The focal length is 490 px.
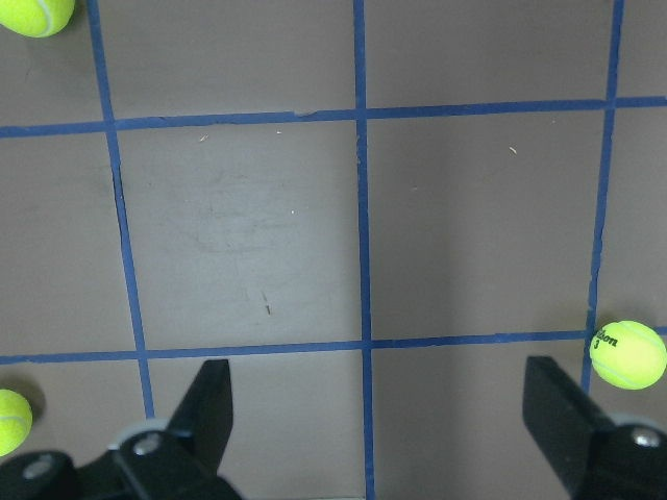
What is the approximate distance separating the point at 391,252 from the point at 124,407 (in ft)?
1.104

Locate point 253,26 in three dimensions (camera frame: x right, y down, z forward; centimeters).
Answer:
(-8.1, -20.3, 44.5)

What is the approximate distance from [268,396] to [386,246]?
209mm

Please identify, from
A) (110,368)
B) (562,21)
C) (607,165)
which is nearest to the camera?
(562,21)

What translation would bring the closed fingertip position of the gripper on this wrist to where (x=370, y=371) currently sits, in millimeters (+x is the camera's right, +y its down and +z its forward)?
(19, 95, 369)

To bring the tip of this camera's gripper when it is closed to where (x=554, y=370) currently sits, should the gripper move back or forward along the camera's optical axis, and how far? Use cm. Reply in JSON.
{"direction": "back", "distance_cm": 2.7}

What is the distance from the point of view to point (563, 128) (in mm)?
472

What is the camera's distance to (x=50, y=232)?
485mm

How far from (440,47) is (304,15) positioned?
0.128 meters

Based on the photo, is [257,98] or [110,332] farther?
[110,332]

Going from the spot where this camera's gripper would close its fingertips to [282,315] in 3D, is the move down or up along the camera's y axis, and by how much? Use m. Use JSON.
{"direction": "down", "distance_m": 0.031}

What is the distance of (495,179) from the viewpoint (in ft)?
1.581

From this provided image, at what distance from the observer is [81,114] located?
0.460 m

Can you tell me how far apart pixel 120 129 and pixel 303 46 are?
7.52 inches

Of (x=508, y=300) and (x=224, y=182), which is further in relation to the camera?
(x=508, y=300)

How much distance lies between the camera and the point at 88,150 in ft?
1.534

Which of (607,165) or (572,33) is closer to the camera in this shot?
(572,33)

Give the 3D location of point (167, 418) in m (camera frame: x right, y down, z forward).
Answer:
(-0.193, 0.188, 0.537)

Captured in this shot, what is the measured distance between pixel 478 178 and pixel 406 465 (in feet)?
1.086

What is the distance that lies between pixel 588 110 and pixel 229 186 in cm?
35.5

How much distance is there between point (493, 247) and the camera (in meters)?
0.498

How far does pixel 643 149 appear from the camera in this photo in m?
0.478

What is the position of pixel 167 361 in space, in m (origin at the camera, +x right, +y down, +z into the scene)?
(-0.187, 0.122, 0.521)

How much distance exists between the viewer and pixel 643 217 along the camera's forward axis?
0.494 meters

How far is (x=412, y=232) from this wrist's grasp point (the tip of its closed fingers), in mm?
343

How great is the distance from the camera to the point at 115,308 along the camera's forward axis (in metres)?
0.505

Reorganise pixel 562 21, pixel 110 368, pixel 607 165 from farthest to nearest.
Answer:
pixel 110 368, pixel 607 165, pixel 562 21
